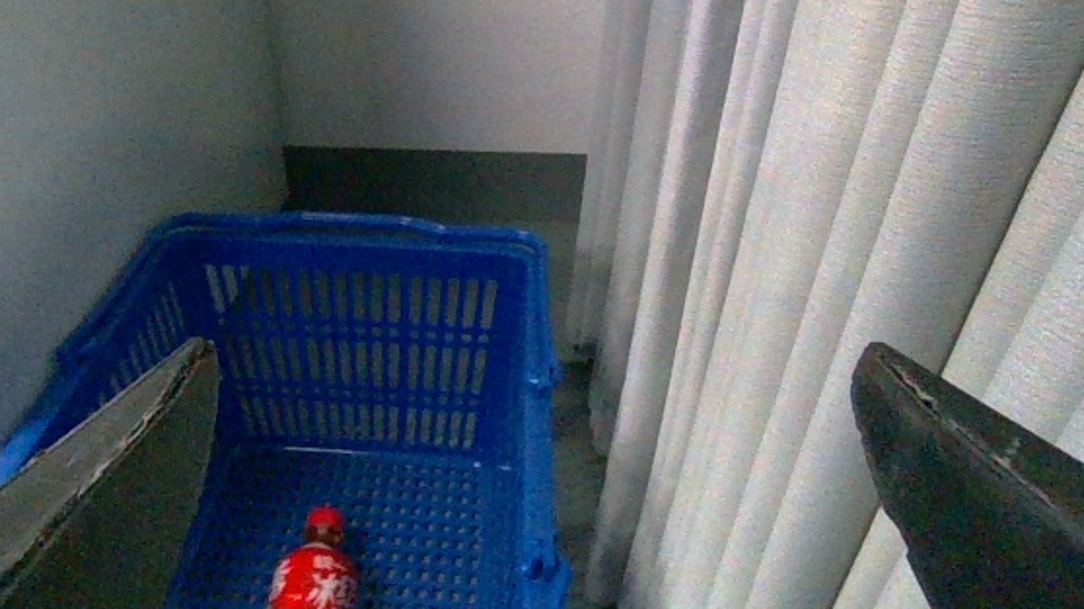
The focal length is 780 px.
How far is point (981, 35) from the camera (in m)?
0.24
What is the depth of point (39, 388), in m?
0.48
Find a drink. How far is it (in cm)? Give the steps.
Location: (312, 592)
Edges: (273, 576), (356, 585)
Size in pixels = sqrt((356 - 273)^2 + (585 - 576)^2) = 83 px
Actual size ≈ 6.4 cm
Depth = focal length * actual size / size in pixels = 780 * 6.4 / 83 = 60.1 cm
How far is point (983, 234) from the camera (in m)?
0.26
